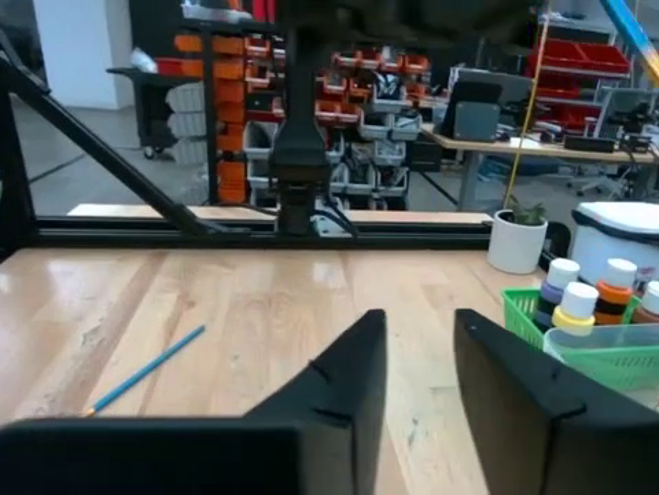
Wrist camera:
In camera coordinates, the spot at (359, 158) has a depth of 227.9 cm.
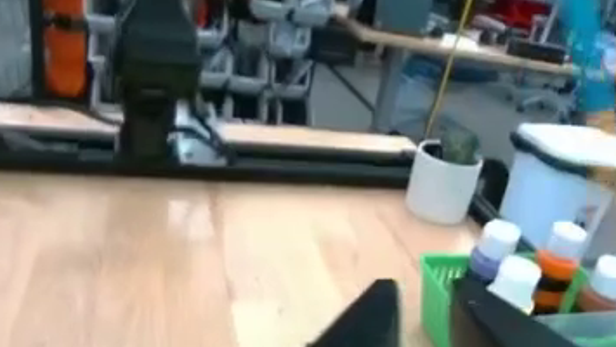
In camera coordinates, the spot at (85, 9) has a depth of 209.1 cm.
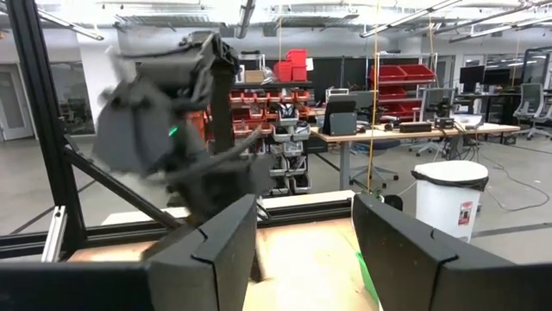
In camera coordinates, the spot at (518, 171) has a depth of 355.7 cm.
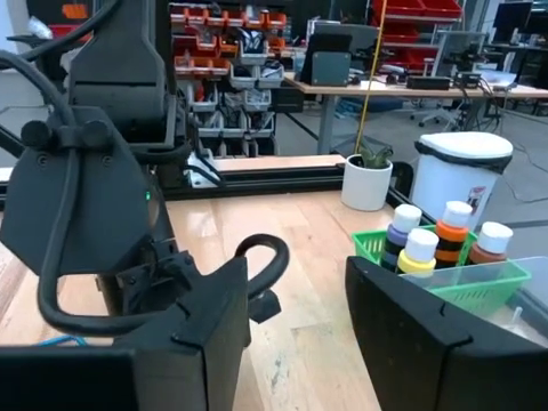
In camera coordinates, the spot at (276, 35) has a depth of 207.9 cm.
